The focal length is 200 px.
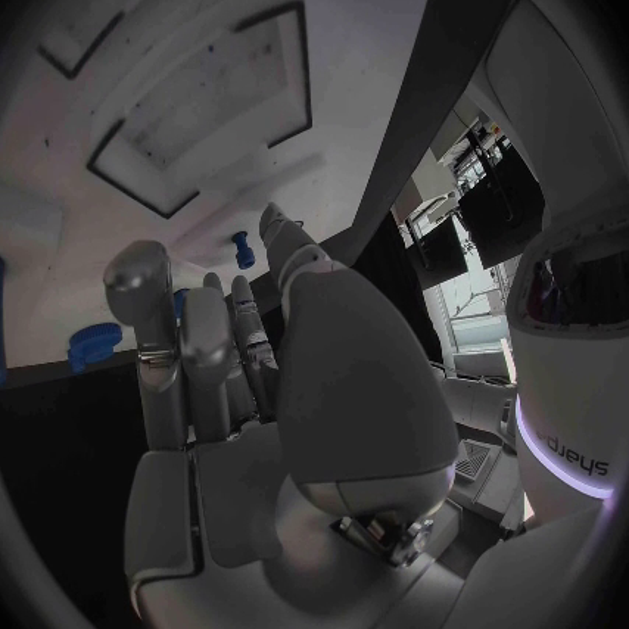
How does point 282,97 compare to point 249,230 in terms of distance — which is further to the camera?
point 249,230

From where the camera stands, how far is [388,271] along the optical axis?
1436 millimetres

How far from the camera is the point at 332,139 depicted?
0.322ft

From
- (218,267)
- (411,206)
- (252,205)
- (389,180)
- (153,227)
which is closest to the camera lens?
(153,227)

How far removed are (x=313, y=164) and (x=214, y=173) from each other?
0.070m

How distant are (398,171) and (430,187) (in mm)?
1363

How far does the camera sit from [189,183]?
57mm

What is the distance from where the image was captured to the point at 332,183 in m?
0.143

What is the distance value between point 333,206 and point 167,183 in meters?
0.159

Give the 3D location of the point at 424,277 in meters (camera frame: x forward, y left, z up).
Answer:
(1.501, -0.918, 0.235)

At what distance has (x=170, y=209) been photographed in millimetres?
61

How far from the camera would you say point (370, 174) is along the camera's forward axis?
15.9cm

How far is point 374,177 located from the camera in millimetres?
171

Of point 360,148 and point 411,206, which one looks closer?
point 360,148

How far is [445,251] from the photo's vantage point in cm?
127.9

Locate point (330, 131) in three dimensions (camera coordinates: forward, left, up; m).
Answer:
(0.092, -0.011, 0.081)

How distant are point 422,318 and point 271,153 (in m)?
1.512

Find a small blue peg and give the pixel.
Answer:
(242, 251)
